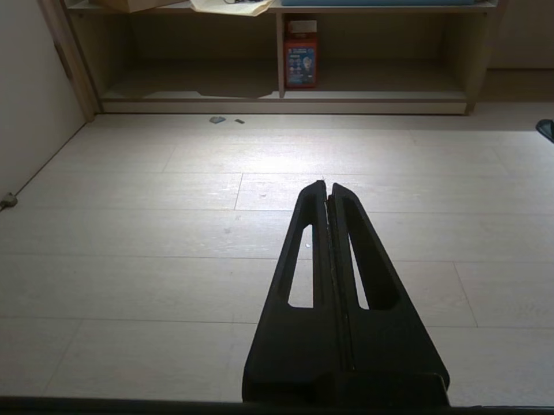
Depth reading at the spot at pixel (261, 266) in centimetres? 98 cm.
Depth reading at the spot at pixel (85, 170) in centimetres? 137 cm.
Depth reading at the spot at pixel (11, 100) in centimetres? 126 cm.
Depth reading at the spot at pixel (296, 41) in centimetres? 156 cm.
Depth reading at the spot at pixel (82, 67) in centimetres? 155 cm.
